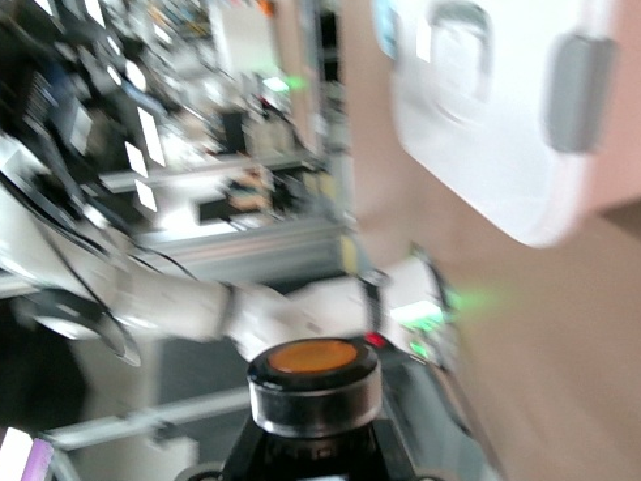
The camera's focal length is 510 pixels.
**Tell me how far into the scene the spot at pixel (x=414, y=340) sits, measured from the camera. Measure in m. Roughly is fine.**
roughly 1.00 m

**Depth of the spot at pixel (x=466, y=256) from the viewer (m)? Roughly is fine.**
roughly 0.83 m

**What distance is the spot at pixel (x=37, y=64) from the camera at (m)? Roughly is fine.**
roughly 0.45 m

